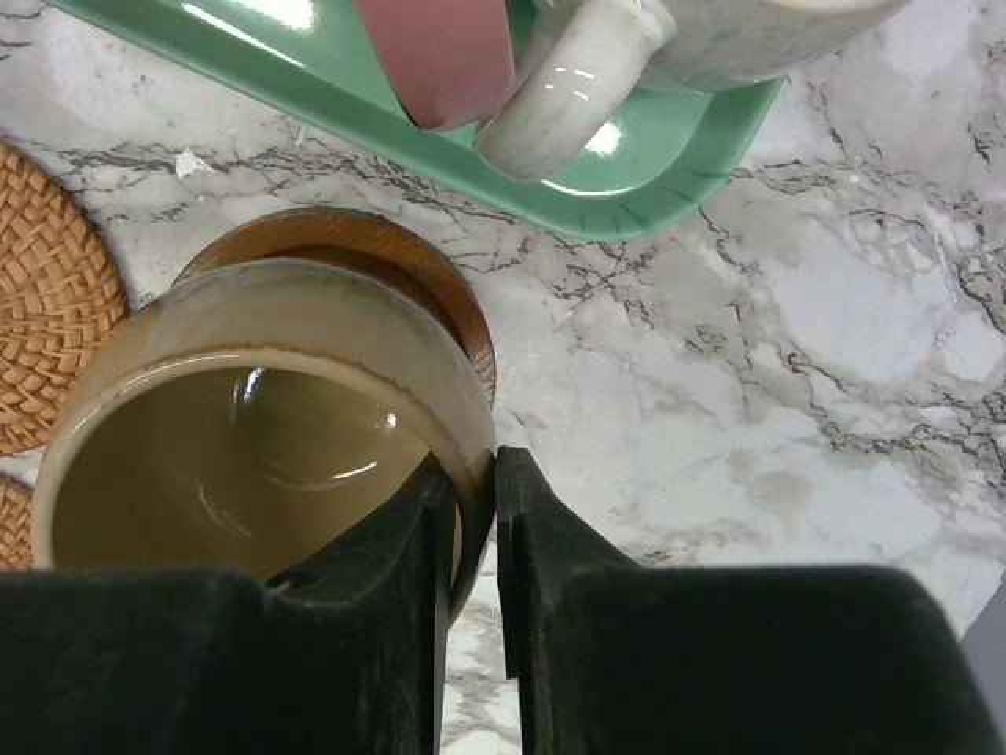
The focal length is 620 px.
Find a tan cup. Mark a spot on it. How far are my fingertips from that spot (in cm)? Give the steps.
Where the fingertips would meet: pixel (477, 456), depth ≈ 14.9 cm
Tan cup: pixel (263, 405), depth ≈ 17.4 cm
Ahead = object depth - fingertip depth = 17.4 - 14.9 = 2.5 cm
Right of the fingertips ≈ -6.2 cm
Down from the fingertips ≈ -1.1 cm
Distance = √(ahead² + right² + down²) = √(2.5² + (-6.2)² + (-1.1)²) = 6.8 cm
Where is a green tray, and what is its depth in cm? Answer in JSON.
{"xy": [299, 55], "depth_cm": 17.3}
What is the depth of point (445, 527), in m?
0.11
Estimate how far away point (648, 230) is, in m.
0.19
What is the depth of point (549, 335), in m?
0.22
